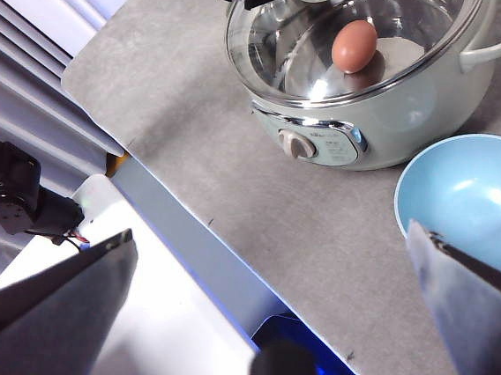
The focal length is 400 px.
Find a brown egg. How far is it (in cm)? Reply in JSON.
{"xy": [354, 46], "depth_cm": 39.8}
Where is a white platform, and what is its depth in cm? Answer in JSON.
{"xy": [165, 305], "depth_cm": 45.4}
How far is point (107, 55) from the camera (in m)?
0.76
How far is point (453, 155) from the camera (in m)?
0.35
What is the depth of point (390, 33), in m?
0.47
